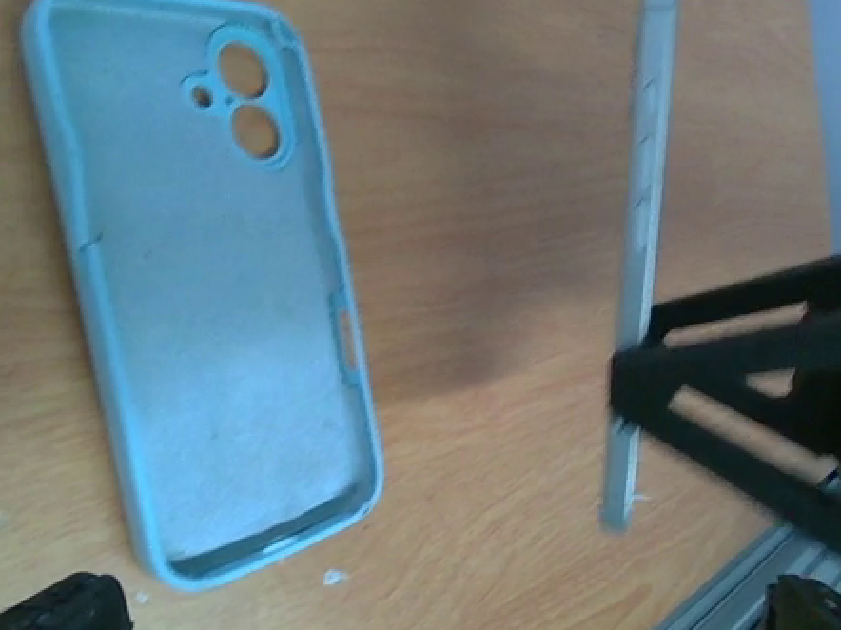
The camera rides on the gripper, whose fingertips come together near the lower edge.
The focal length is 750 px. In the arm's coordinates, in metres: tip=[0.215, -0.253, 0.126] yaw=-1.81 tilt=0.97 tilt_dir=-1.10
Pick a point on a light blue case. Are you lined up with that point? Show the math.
Light blue case: at (206, 246)
Where the gripper would land if lowered straight down: (72, 531)
Error right in the image: about 0.028 m
Error up in the image: about 0.074 m
Image right, in the arm's axes = (cos(yaw), sin(yaw)) = (cos(-1.81), sin(-1.81)) = (-0.237, -0.972)
Image up, in the arm's axes = (-sin(yaw), cos(yaw)) = (0.972, -0.237)
Move = error right * image right + error up * image up = 0.028 * (-0.237, -0.972) + 0.074 * (0.972, -0.237) = (0.065, -0.045) m
Goal = tip + move = (0.215, -0.253) + (0.065, -0.045) = (0.280, -0.298) m
Distance to move = sqrt(0.065^2 + (-0.045)^2) = 0.079 m
Lined up (within 0.02 m)? 0.079 >= 0.02, so no
